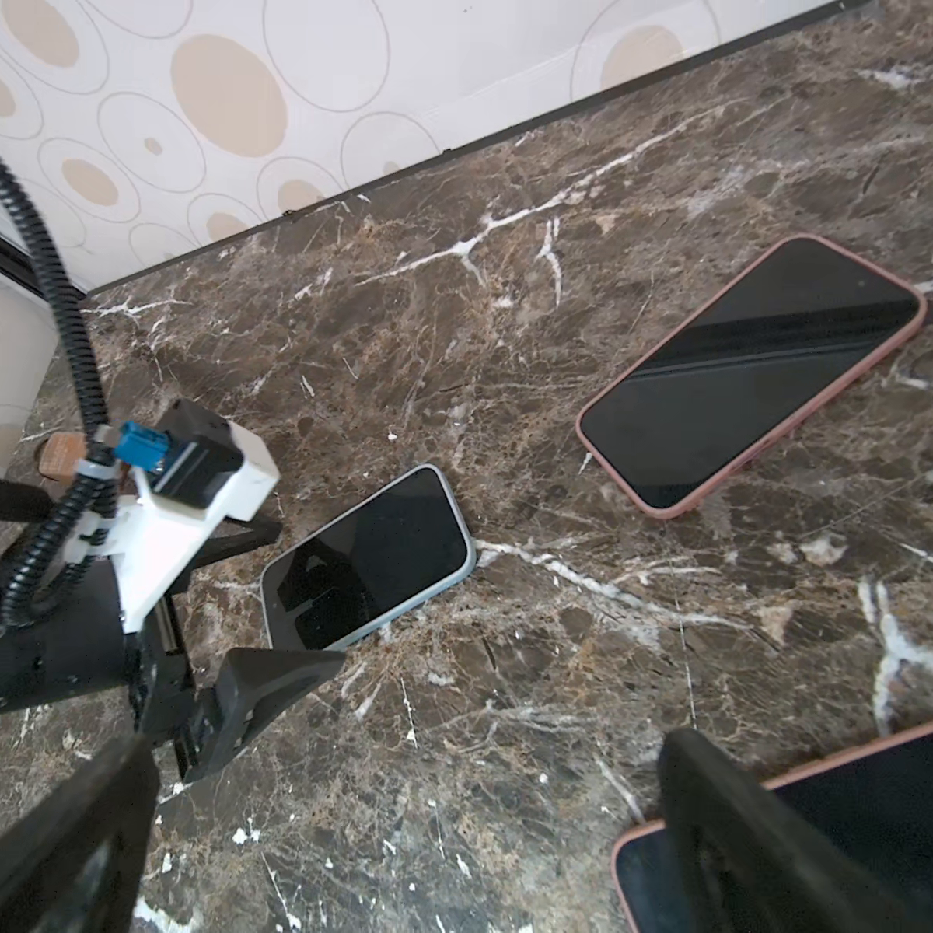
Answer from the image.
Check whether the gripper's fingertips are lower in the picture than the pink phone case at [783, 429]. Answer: yes
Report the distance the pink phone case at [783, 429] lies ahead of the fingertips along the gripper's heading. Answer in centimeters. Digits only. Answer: 16.1
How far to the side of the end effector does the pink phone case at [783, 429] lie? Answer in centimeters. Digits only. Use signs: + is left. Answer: -17.9
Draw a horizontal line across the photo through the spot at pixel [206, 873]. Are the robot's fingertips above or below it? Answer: above
